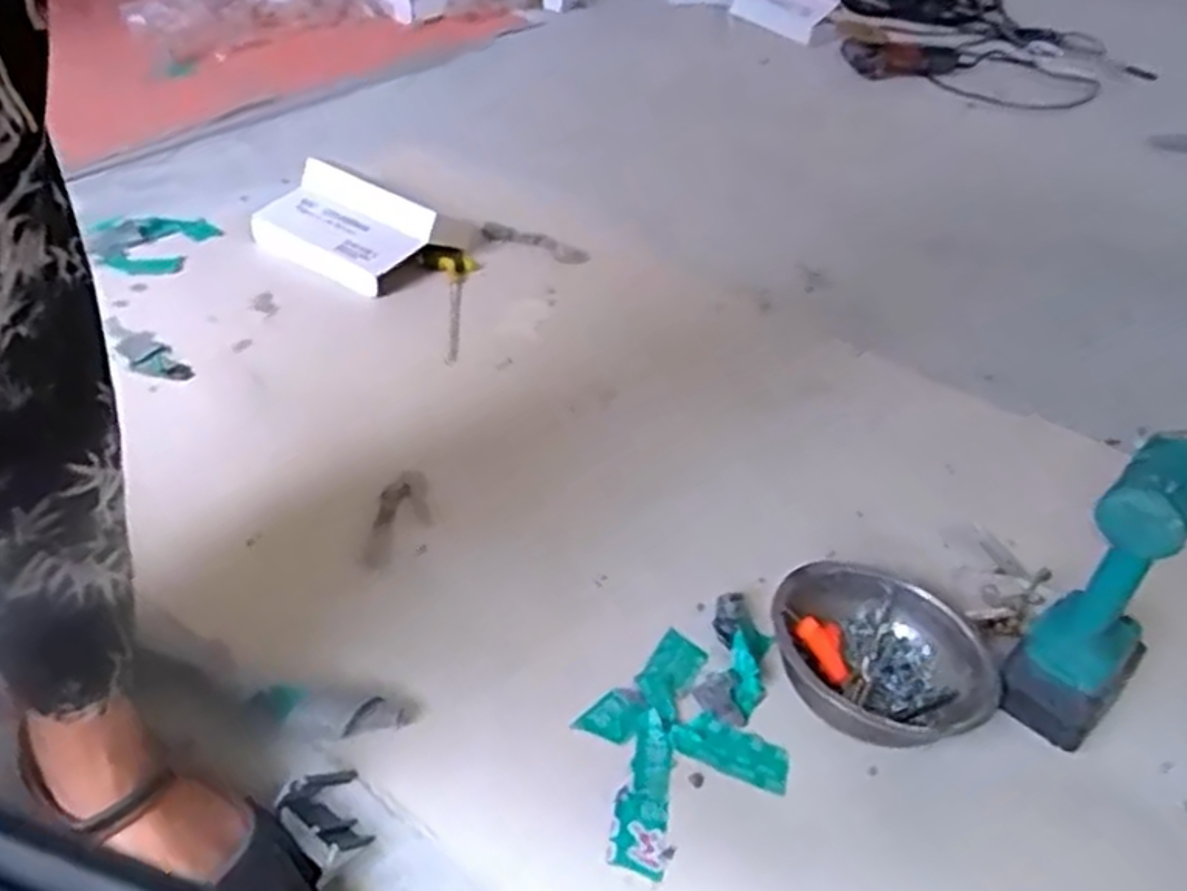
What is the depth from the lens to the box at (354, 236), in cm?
128.0
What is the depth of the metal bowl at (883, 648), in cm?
83.5
